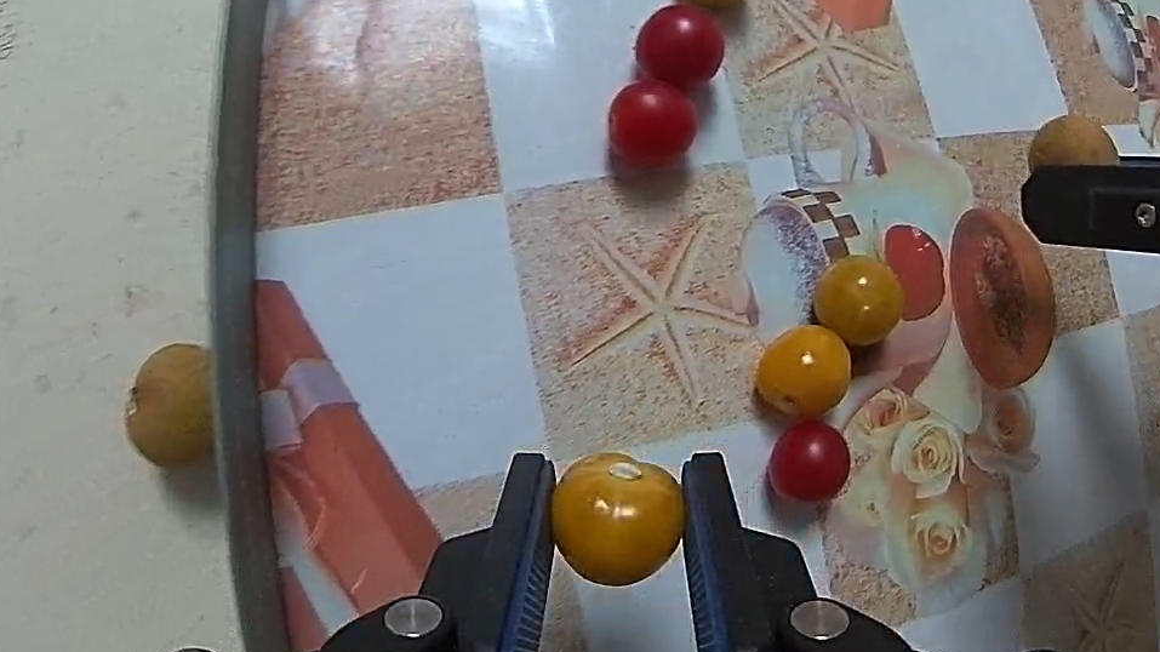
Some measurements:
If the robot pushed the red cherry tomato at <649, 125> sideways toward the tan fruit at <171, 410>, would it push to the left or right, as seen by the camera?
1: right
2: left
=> 2
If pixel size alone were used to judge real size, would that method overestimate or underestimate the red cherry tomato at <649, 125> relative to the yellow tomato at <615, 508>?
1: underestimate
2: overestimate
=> 1
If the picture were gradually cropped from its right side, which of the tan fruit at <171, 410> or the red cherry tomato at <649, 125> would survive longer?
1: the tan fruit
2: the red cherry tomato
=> 1
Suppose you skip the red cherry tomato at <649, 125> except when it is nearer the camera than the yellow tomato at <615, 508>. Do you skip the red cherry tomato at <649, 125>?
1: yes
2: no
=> 1
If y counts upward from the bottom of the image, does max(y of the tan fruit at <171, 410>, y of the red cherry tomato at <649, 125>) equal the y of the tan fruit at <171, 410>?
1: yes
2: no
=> 2
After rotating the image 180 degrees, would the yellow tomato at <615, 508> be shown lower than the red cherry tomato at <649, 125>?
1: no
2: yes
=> 1
